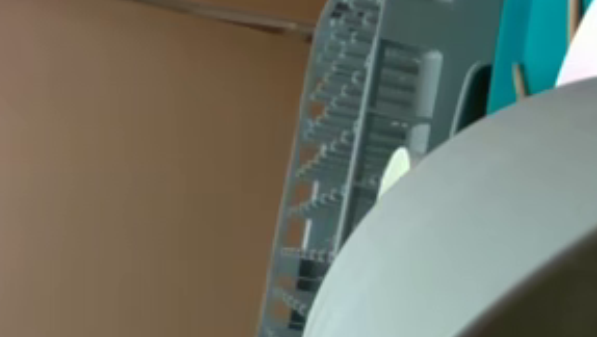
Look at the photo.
Pixel x=163, y=246 and pixel x=144, y=331: distance in m? Format: JSON
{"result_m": 0.15}
what is distance of pixel x=142, y=130 to the camera
Report lengths in m. Format: JSON
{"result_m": 1.14}
Is pixel x=17, y=173 out past 3 m from the camera? Format: JSON
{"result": false}
How much distance separates the camera from pixel x=144, y=331 in m? Format: JSON
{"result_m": 1.12}
Distance of pixel x=44, y=61 from the lens in m? Format: JSON
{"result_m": 1.14}
Is the gap between the camera and pixel x=163, y=246 smaller than 2.2 m? Format: JSON
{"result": true}
